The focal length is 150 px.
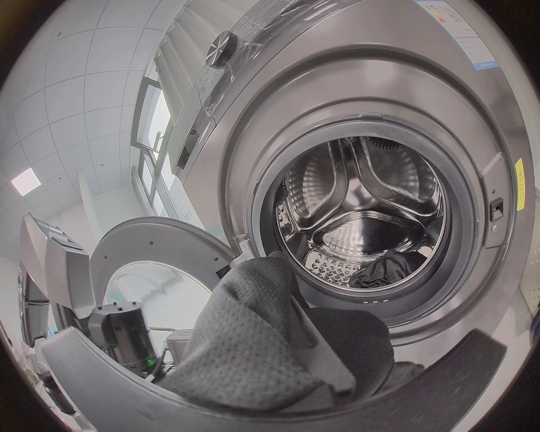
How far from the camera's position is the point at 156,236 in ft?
0.74

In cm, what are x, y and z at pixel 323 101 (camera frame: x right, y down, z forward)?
(5.4, -11.5, 11.9)

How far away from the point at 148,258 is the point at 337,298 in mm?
385

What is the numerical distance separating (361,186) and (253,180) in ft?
1.05

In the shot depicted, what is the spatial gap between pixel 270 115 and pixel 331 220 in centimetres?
40.3

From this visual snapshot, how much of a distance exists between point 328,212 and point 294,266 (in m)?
0.24

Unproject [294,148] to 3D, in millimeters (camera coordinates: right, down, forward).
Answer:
(27, -75, 153)

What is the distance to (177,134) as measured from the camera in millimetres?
258

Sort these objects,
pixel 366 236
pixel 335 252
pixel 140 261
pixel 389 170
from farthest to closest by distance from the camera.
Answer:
pixel 335 252
pixel 366 236
pixel 389 170
pixel 140 261

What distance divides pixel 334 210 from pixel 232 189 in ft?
1.12

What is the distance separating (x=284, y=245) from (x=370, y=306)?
217 mm

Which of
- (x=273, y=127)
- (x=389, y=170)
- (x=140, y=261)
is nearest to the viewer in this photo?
(x=273, y=127)

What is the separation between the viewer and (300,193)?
51.0 centimetres

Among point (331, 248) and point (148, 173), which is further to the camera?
point (148, 173)

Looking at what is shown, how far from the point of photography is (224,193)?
0.835ft

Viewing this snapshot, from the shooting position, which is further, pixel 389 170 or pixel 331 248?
pixel 331 248

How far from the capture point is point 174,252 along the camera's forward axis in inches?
9.18

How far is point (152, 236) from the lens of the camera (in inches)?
8.80

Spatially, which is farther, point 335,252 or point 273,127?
point 335,252

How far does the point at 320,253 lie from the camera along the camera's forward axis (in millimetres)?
510

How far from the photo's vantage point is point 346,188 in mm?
388

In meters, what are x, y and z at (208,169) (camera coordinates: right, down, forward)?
(-0.111, -0.084, 0.245)

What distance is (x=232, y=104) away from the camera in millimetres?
164
